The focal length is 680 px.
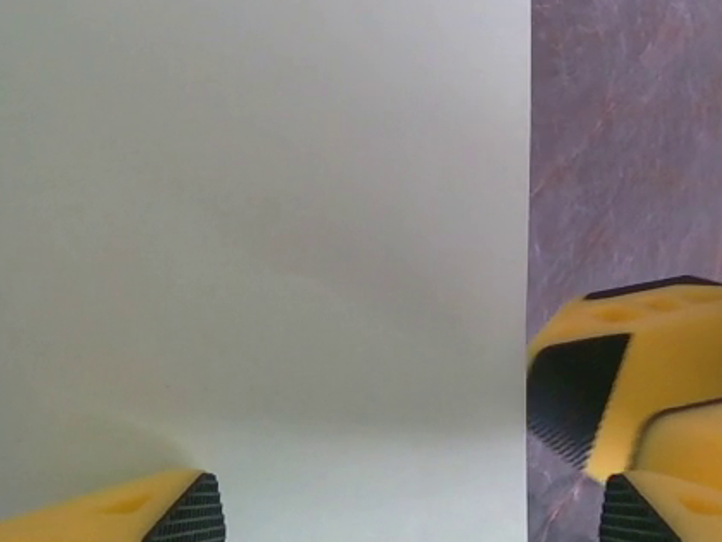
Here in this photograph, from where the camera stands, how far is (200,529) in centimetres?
8.8

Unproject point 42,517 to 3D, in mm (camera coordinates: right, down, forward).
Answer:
(-35, 27, 78)

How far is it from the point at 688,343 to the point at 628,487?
63 millimetres

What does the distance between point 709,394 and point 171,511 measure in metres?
0.11

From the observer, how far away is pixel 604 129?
0.31 metres

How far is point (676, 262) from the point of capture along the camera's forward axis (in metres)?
0.43

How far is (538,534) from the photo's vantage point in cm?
30.5

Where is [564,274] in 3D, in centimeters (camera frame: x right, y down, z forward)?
(9.0, 0.1, 29.4)

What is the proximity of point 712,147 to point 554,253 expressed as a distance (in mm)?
267

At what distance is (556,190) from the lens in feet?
0.91

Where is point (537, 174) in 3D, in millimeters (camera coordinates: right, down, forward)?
(70, -38, 263)

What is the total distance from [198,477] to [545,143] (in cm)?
21.6

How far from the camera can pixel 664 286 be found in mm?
154

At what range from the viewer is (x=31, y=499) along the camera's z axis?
0.350 feet

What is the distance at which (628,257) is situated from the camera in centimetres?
35.6

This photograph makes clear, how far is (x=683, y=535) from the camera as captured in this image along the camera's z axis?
69mm

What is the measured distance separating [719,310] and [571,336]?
36 millimetres
